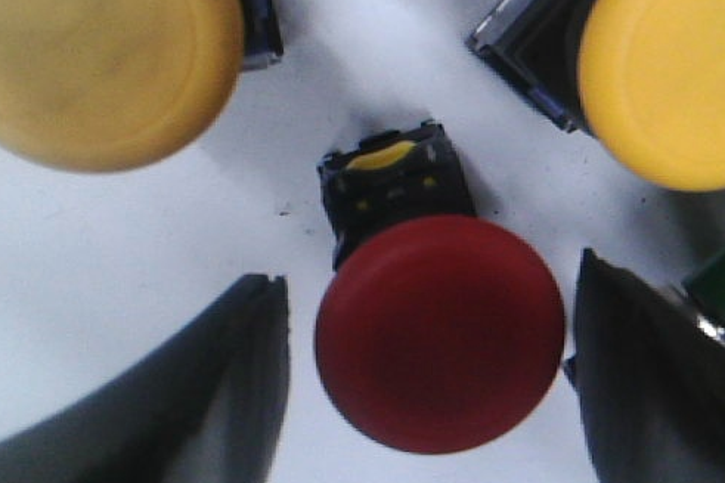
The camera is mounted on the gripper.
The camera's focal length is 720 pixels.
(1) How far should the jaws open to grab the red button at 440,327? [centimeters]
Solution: It's about 3.7 cm across.
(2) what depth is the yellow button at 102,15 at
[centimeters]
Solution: Its depth is about 9.1 cm.
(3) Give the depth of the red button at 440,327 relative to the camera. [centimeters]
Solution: About 10.7 cm.
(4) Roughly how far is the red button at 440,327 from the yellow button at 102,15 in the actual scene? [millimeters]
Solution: I get 62 mm.
